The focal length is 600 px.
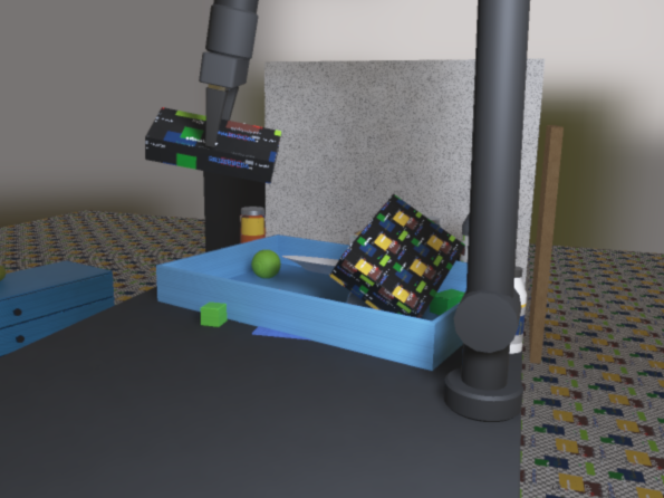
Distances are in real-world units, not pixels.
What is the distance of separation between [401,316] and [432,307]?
25.7cm

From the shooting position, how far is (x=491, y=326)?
736 mm

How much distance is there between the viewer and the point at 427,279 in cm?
106.0

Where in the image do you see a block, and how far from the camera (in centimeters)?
[213, 314], 107.2 centimeters

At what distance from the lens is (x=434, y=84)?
5.433 feet

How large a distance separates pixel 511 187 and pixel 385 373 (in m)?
0.344

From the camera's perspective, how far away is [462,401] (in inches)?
30.06

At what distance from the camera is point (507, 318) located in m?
0.727

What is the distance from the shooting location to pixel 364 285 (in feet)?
3.405

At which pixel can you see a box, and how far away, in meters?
(228, 153), 0.823 meters

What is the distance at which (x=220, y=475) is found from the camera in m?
0.638

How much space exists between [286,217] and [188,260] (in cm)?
63.9

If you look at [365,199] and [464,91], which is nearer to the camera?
[464,91]

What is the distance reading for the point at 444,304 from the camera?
1.138 meters

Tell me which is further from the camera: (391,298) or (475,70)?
(391,298)

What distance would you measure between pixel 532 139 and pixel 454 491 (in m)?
1.204

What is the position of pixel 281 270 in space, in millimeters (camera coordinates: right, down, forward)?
(-122, 53, 1461)

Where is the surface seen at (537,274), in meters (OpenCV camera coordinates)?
(0.962, 0.118, 2.810)
